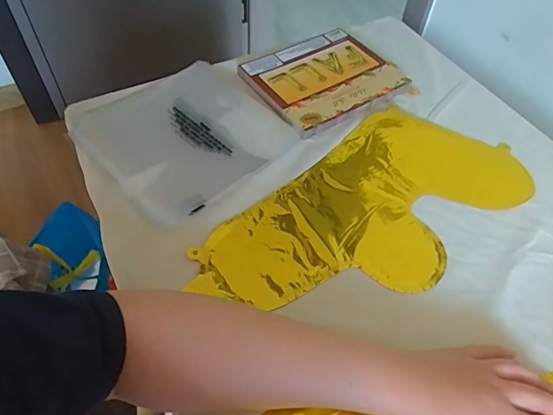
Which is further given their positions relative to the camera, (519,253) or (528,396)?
(519,253)

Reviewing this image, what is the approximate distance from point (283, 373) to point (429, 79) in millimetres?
528

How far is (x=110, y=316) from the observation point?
33.7 centimetres

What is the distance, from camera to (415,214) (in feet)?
1.681

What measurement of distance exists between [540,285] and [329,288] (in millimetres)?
223

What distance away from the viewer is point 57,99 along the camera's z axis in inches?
62.86

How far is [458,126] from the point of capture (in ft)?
2.014

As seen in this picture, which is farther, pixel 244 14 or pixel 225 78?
pixel 244 14

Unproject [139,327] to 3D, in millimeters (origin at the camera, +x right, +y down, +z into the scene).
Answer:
(-105, 91, 333)

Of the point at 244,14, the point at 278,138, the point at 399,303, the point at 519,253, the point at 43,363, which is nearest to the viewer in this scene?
the point at 43,363

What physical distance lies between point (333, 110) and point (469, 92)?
0.227m

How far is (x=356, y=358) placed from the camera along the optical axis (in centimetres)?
33.7

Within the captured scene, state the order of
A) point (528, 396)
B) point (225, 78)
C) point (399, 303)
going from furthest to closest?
point (225, 78) → point (399, 303) → point (528, 396)

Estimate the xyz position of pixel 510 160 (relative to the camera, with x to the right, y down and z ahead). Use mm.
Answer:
(309, -62, 577)

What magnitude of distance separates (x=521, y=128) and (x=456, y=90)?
0.356 feet

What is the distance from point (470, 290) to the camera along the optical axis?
1.480 ft

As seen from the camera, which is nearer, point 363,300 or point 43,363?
point 43,363

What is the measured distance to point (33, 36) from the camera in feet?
4.407

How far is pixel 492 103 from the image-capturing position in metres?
0.649

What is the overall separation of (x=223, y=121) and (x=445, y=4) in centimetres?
61.5

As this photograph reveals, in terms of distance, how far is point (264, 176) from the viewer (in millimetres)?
528

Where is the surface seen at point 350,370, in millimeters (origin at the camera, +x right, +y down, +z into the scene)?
(57, 125, 336)

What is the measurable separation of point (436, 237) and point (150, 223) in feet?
1.031
